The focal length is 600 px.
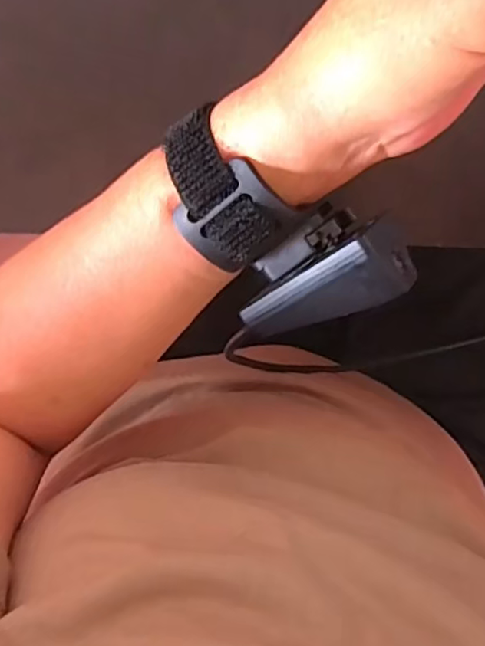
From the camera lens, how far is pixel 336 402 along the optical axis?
14.72 inches

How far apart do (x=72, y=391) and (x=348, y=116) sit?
0.157m

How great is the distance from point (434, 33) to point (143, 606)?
0.184 m

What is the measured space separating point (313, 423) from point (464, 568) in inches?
4.51

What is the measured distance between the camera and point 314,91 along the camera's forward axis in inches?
7.19

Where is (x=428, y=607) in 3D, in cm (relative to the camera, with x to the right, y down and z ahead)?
(6.5, 10.0, 21.3)

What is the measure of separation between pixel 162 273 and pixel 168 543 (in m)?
0.095

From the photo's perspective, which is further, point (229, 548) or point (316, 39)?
point (229, 548)

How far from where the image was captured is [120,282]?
9.03 inches

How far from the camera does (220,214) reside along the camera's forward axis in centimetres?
20.6

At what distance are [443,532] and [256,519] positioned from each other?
0.108m

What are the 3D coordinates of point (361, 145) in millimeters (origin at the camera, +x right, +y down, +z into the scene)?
(40, -59, 199)

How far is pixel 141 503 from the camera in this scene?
22.1 centimetres

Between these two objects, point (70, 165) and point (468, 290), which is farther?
point (468, 290)

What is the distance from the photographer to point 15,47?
29.7 centimetres

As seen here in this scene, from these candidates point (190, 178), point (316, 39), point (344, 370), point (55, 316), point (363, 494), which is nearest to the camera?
point (316, 39)

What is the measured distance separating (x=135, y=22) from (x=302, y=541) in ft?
0.822

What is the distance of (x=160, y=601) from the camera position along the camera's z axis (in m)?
0.183

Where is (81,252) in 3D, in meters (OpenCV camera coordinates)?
(-0.061, -0.027, 0.231)

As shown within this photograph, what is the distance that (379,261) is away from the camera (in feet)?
0.728

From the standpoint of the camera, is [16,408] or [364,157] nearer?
[364,157]

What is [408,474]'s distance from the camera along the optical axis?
328 mm

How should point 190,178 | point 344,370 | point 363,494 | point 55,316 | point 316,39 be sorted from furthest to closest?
point 344,370 > point 363,494 > point 55,316 > point 190,178 > point 316,39
